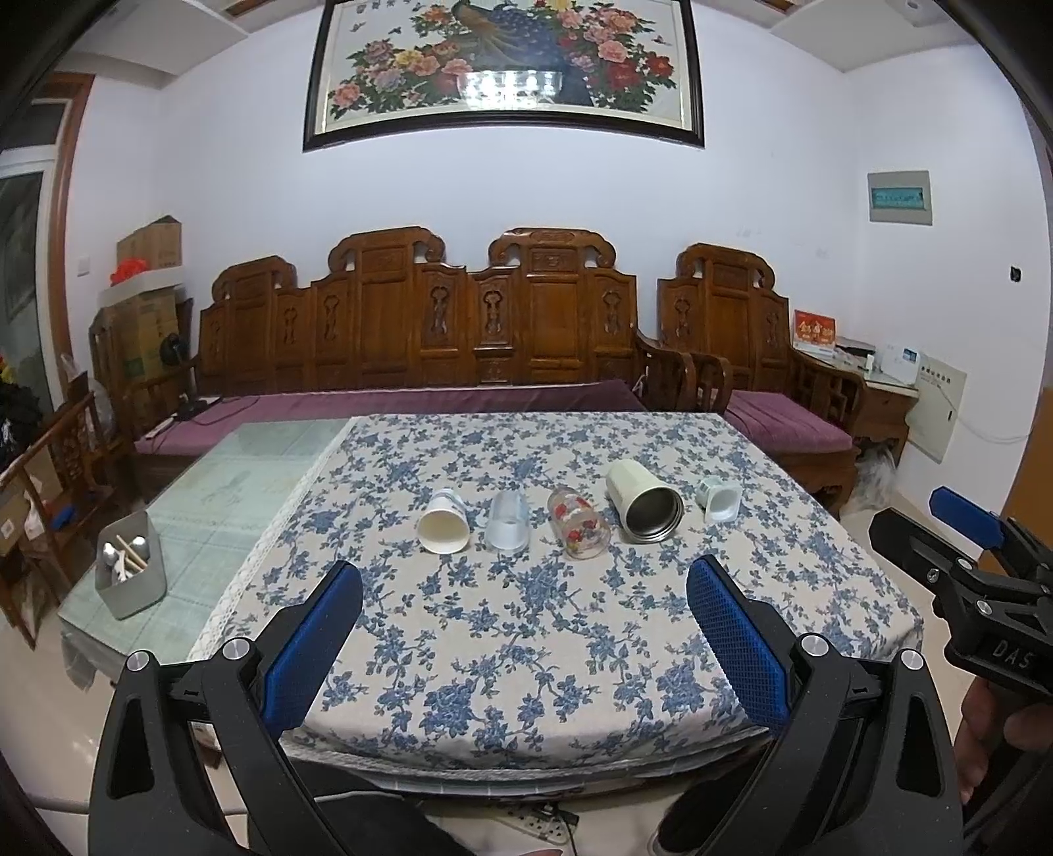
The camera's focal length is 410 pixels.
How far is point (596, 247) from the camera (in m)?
1.517
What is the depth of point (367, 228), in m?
1.469
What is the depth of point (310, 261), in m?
1.503
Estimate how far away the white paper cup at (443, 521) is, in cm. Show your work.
Real size ≈ 6.5 cm
Edge pixels: (418, 521), (467, 521)
Size in the image = 467 - 418 = 49 px
Depth = focal length * real size / size in the image = 410 * 6.5 / 49 = 54.4 cm
